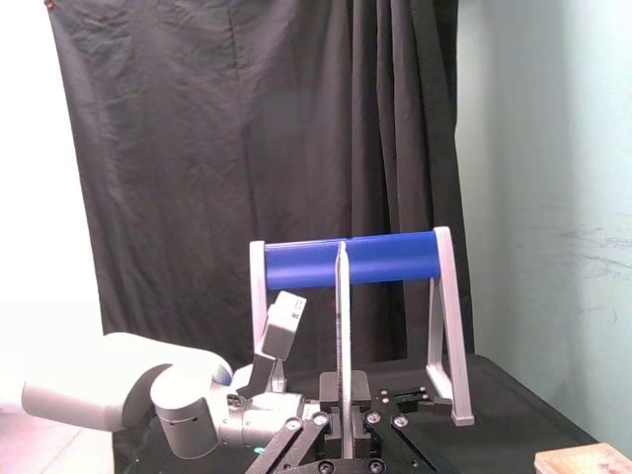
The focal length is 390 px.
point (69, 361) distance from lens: 0.4 m
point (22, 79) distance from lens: 1.4 m
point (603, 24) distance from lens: 0.7 m
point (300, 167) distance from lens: 1.2 m
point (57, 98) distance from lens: 1.4 m
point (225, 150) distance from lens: 1.3 m
